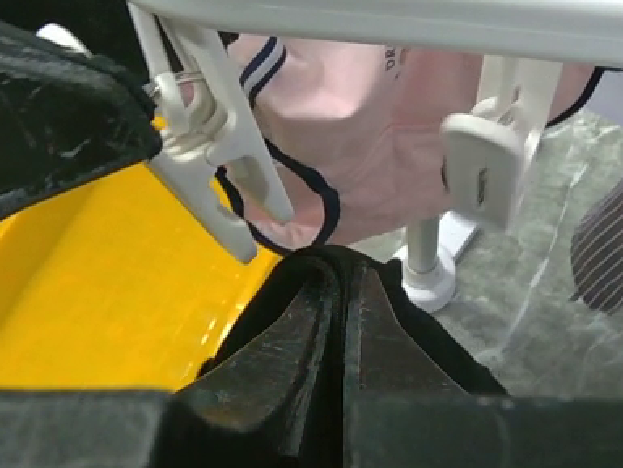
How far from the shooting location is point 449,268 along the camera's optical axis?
533 mm

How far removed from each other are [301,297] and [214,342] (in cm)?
45.1

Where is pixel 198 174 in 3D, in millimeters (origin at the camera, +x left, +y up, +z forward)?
(19, 10, 107)

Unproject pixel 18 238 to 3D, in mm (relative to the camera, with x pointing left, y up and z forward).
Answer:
(261, -4, 592)

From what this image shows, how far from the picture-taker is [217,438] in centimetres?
4.4

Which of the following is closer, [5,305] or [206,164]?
[206,164]

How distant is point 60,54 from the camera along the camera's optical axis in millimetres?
87

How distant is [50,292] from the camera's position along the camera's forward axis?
0.61 meters

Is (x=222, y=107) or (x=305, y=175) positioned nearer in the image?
(x=222, y=107)

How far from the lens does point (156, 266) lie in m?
0.60

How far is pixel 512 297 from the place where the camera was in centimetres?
53.7

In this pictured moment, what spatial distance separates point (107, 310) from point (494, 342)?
1.122 ft

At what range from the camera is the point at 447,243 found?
1.795 ft

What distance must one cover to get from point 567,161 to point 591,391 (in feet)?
0.72

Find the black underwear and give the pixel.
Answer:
(440, 358)

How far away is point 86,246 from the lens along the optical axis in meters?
0.63

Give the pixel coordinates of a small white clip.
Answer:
[207,180]

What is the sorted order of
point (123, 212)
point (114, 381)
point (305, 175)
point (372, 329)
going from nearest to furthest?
1. point (372, 329)
2. point (305, 175)
3. point (114, 381)
4. point (123, 212)
